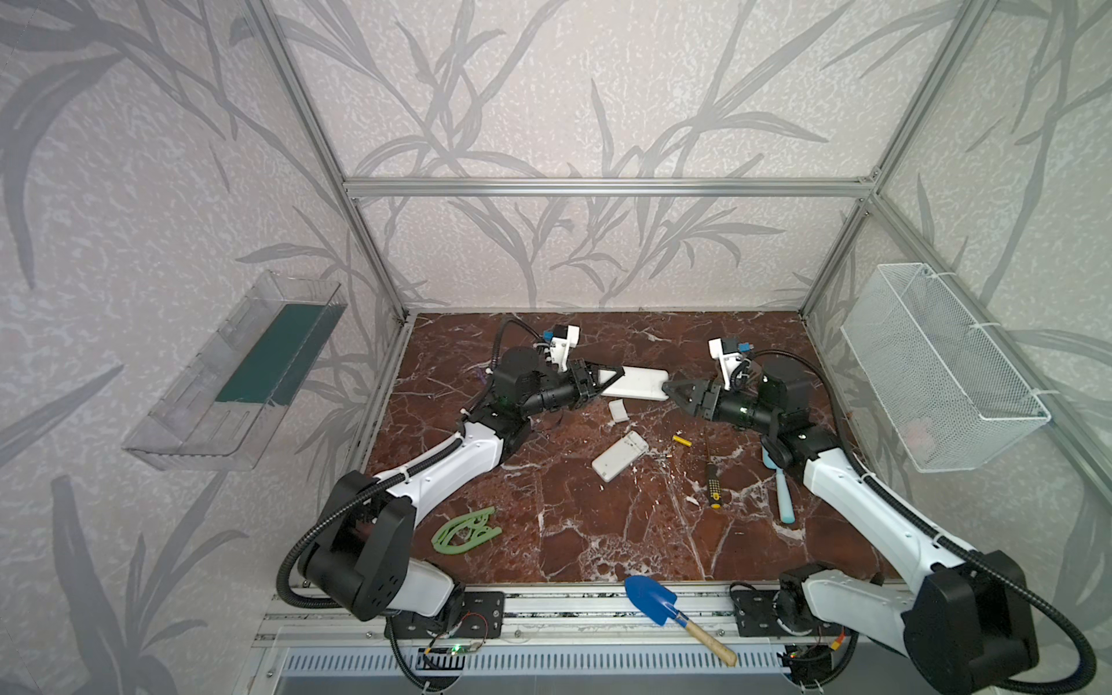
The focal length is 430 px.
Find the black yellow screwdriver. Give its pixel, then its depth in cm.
(713, 471), 93.7 cm
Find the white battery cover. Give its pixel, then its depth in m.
(618, 409), 1.037 m
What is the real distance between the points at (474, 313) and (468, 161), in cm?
44.6
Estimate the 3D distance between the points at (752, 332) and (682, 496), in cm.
54.2
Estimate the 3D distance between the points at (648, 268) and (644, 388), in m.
0.52
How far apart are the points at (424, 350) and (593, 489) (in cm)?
59.6
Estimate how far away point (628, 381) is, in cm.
77.2
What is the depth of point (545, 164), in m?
0.96
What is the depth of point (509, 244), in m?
1.12
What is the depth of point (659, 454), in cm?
95.3
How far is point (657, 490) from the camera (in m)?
0.91
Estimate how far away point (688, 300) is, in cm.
127.9
